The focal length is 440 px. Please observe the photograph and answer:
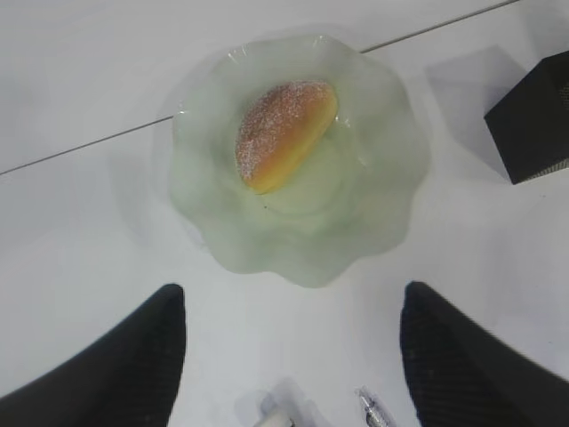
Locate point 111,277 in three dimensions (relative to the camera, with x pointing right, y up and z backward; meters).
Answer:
(-0.161, -0.074, -0.410)

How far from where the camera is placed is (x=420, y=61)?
17.11 inches

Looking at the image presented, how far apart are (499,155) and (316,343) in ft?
0.80

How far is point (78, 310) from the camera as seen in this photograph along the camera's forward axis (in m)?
0.41

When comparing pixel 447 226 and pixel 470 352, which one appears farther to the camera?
pixel 447 226

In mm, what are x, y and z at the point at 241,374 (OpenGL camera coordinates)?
(-38, -154, -387)

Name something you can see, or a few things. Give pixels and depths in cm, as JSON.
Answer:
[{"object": "plate", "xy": [214, 241], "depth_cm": 36.1}, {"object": "bread", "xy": [284, 133], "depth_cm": 36.1}]

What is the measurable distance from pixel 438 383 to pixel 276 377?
12.38 inches

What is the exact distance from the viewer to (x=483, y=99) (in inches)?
16.70

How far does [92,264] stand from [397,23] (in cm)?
38.0

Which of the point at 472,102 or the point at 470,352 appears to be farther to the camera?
the point at 472,102

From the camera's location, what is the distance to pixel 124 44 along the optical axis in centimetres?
45.6

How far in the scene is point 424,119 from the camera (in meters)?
0.42

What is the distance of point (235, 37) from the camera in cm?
45.1

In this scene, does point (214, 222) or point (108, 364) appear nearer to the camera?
point (108, 364)

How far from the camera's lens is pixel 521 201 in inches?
15.86

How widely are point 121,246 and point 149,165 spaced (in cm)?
8.3

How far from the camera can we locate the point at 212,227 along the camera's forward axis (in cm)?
36.9
